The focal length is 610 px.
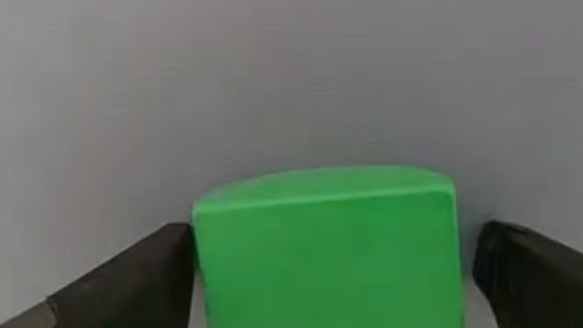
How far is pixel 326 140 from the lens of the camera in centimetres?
10.3

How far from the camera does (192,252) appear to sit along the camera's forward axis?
4.24 inches

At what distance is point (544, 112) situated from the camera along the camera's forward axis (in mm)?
102

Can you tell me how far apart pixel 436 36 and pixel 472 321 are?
0.051 m

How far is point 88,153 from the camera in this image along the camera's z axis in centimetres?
10.5

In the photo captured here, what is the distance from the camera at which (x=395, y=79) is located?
0.333ft

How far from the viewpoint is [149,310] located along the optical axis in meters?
0.082

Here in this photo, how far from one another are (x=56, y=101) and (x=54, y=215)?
0.80 inches

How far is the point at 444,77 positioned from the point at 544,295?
3.8cm

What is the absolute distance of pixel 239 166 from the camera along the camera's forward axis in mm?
105

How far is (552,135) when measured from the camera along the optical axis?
0.102 meters

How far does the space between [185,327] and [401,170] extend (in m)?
0.044

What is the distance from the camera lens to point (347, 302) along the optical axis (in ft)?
0.292

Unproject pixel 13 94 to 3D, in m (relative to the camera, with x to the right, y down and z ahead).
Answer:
(-0.048, -0.012, 0.103)

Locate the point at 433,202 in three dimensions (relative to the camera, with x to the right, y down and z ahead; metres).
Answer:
(0.020, 0.005, 0.086)

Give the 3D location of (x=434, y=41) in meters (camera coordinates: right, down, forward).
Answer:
(0.024, -0.020, 0.100)

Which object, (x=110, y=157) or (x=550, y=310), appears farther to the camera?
(x=110, y=157)

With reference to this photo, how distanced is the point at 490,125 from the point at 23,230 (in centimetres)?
8.4

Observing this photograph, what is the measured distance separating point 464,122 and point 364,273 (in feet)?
0.108
